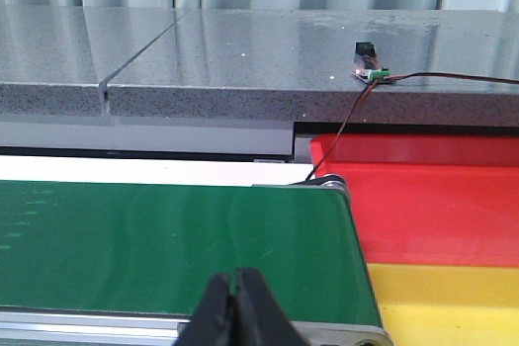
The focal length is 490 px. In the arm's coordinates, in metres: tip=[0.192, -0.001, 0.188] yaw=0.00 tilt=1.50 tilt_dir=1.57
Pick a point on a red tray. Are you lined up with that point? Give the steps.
Red tray: at (451, 213)
Going straight down, the gripper lands: below the image
Offset right in the image ~ 0.210 m
Offset up in the image ~ 0.338 m
Image right, in the arm's axes = (cos(yaw), sin(yaw)) = (cos(0.00), sin(0.00)) = (1.000, 0.000)
Image up, in the arm's axes = (-sin(yaw), cos(yaw)) = (0.000, 1.000)
Move = offset right * image right + offset up * image up = 0.210 * (1.000, 0.000) + 0.338 * (0.000, 1.000) = (0.210, 0.338) m
Target = tip + move = (0.192, -0.001) + (0.210, 0.338) = (0.402, 0.337) m
Length of the move = sqrt(0.210**2 + 0.338**2) = 0.398 m
Lined up (within 0.02 m)? 0.398 >= 0.02, so no
